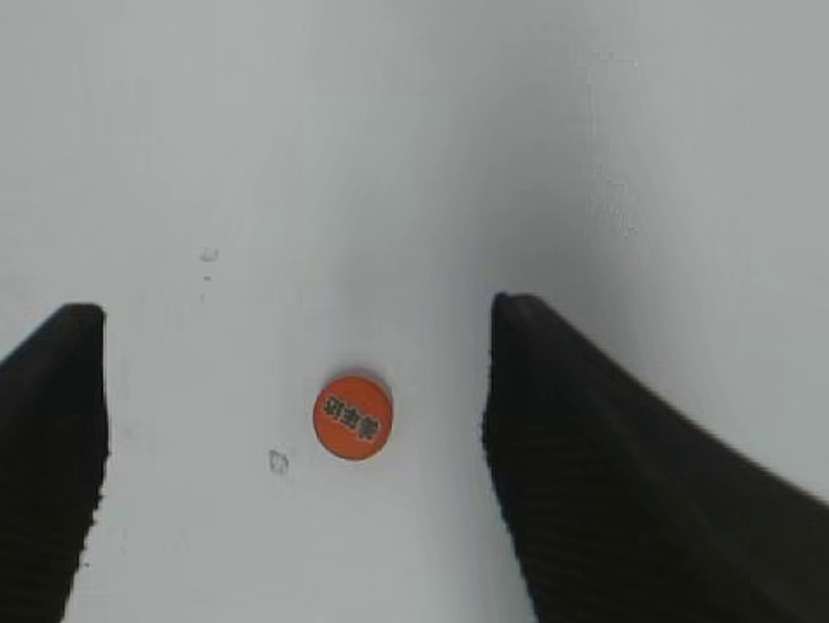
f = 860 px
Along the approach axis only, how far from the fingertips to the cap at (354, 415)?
Something like 14.3 centimeters.
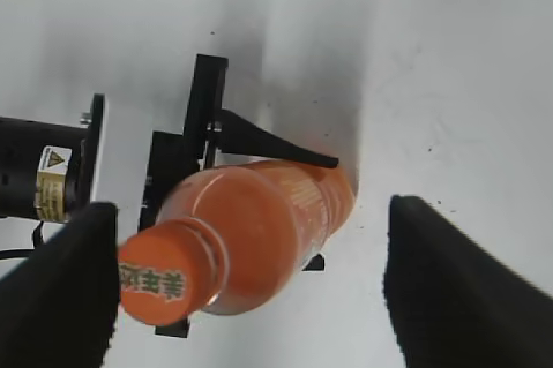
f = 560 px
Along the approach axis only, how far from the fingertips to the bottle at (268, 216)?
Something like 7.7 centimeters.
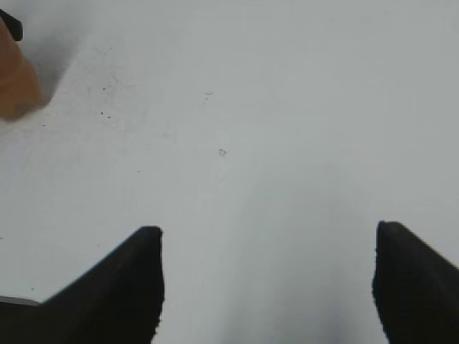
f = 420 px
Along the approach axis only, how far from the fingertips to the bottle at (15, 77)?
Something like 28.1 centimeters.
